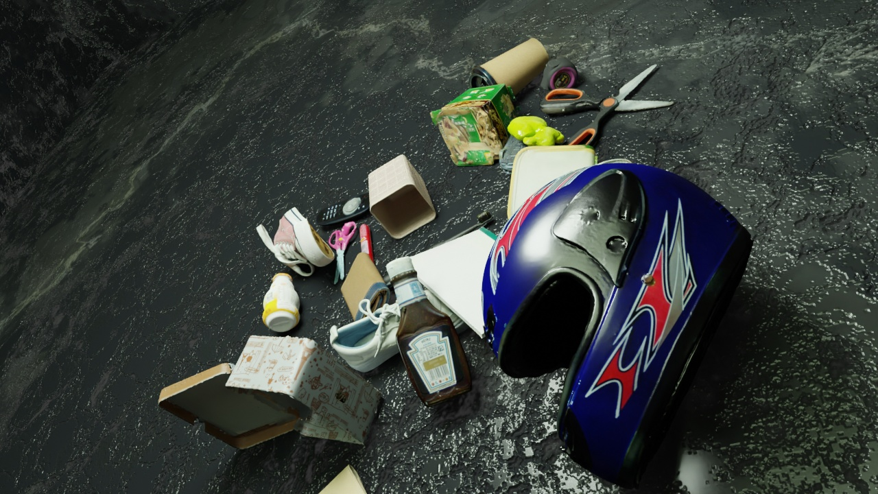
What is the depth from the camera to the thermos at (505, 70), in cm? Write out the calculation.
Opposite edges: (471, 87), (545, 48)
Real span across the line of sight ~ 15.4 cm
Span in pixels = sqrt((545 - 471)**2 + (87 - 48)**2) = 84 px
Focal length ~ 630 px
Depth = focal length * real span / span in pixels = 630 * 15.4 / 84 = 115.5 cm
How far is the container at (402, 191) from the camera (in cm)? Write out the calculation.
Opposite edges: (379, 166), (417, 229)
Real span across the line of sight ~ 12.8 cm
Span in pixels = sqrt((417 - 379)**2 + (229 - 166)**2) = 74 px
Depth = focal length * real span / span in pixels = 630 * 12.8 / 74 = 109.0 cm
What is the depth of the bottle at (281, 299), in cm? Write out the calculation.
Opposite edges: (282, 273), (280, 332)
Real span across the line of sight ~ 10.5 cm
Span in pixels = sqrt((282 - 280)**2 + (332 - 273)**2) = 59 px
Depth = focal length * real span / span in pixels = 630 * 10.5 / 59 = 112.1 cm
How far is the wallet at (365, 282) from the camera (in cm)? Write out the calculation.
Opposite edges: (357, 253), (383, 303)
Real span across the line of sight ~ 9.1 cm
Span in pixels = sqrt((383 - 357)**2 + (303 - 253)**2) = 56 px
Depth = focal length * real span / span in pixels = 630 * 9.1 / 56 = 102.4 cm
